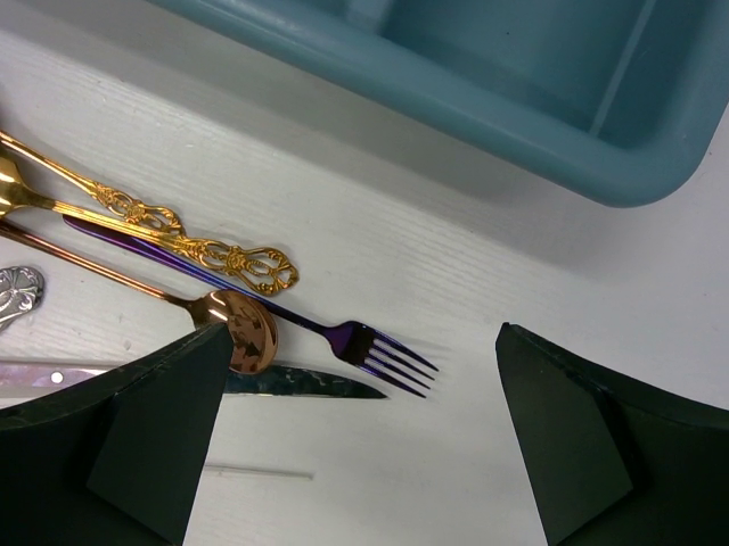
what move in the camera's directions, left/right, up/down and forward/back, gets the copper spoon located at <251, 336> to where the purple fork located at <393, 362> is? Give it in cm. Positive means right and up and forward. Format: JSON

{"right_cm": 7.2, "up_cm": -1.9, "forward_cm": 3.3}

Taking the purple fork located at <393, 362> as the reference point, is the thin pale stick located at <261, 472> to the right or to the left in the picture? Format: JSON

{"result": "left"}

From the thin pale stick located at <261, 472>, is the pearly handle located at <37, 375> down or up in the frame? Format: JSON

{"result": "up"}

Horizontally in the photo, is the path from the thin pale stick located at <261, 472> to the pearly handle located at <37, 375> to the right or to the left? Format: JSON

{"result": "left"}

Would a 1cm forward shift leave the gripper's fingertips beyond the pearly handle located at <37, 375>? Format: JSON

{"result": false}

